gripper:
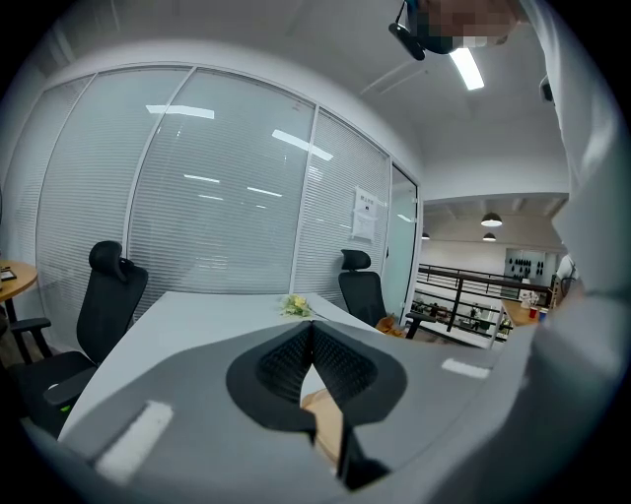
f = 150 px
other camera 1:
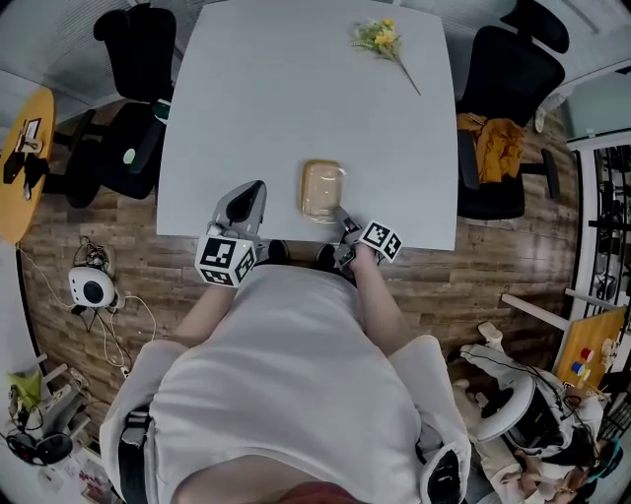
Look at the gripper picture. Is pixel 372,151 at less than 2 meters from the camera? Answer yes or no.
yes

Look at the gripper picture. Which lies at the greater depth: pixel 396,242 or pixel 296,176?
pixel 396,242

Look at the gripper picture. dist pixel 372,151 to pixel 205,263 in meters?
1.919 meters

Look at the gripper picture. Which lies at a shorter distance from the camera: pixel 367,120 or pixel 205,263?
pixel 205,263

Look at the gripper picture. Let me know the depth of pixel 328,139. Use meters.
1.140 meters

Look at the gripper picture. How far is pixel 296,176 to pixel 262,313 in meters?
0.924 meters

